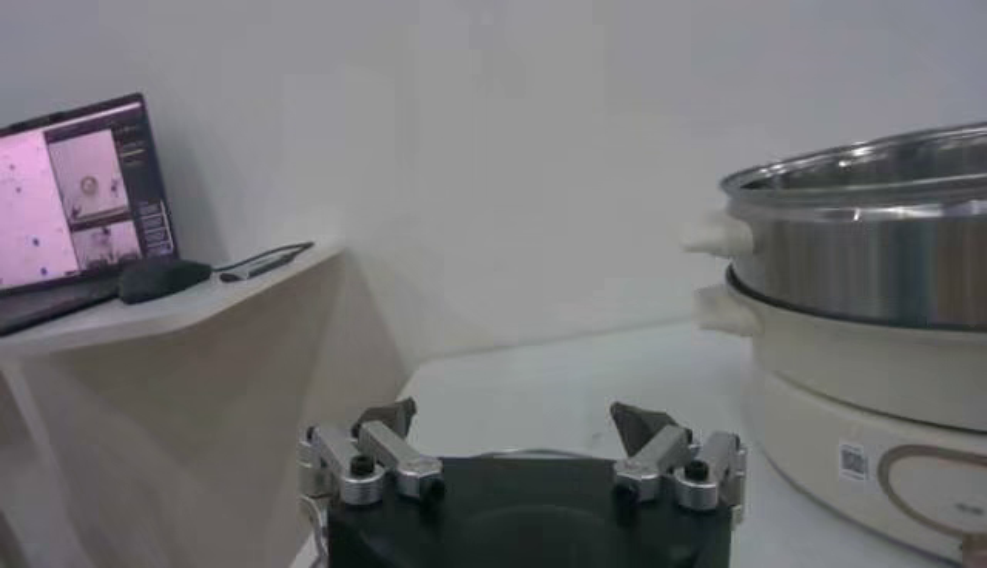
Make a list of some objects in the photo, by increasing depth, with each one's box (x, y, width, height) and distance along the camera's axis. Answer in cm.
1. white electric steamer pot: [685, 123, 302, 443]; 27.7 cm
2. black computer mouse: [119, 258, 94, 46]; 54.4 cm
3. black laptop: [0, 94, 177, 241]; 74.0 cm

